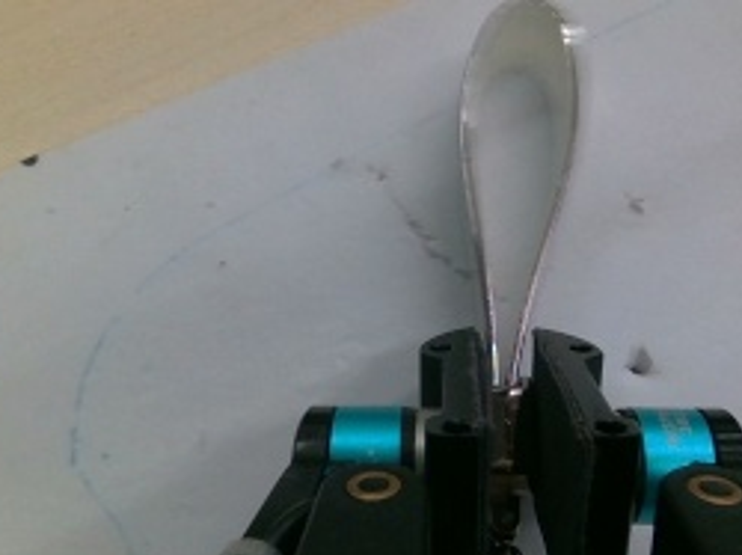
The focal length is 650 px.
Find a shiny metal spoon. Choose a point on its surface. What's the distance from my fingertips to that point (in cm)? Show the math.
Where the fingertips would meet: at (497, 398), depth ≈ 11.4 cm
Shiny metal spoon: at (520, 135), depth ≈ 11.8 cm
Ahead = object depth − fingertip depth = 11.8 − 11.4 = 0.4 cm
Right of the fingertips ≈ 0.5 cm
Down from the fingertips ≈ -4.8 cm
Straight-line distance = √(ahead² + right² + down²) = √(0.4² + 0.5² + (-4.8)²) = 4.8 cm
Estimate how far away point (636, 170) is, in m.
0.13
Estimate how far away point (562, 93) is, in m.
0.12
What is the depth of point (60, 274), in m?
0.12
